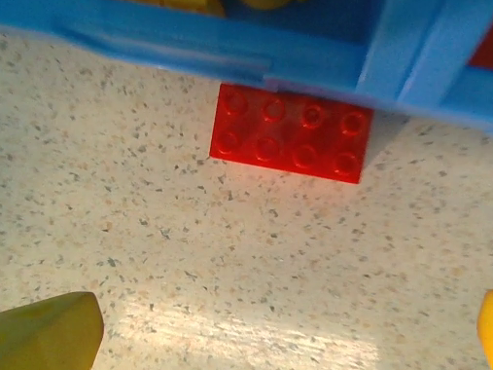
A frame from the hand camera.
> Are my fingertips within 13 cm of the red lego at <304, 134>?
Yes.
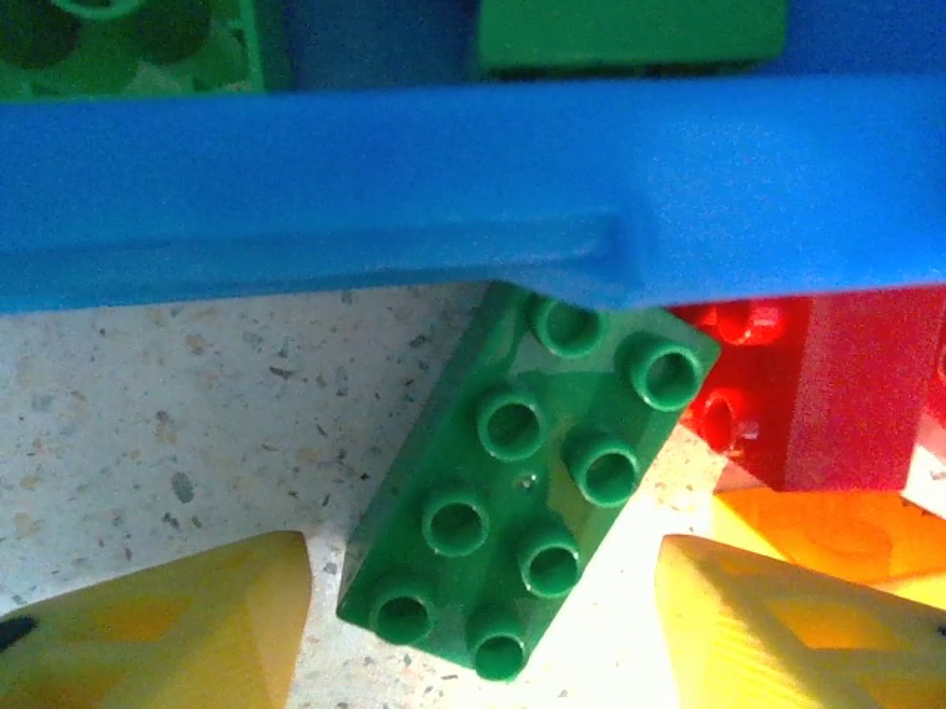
> Are my fingertips within 10 cm of the red lego at <813, 398>?
Yes.
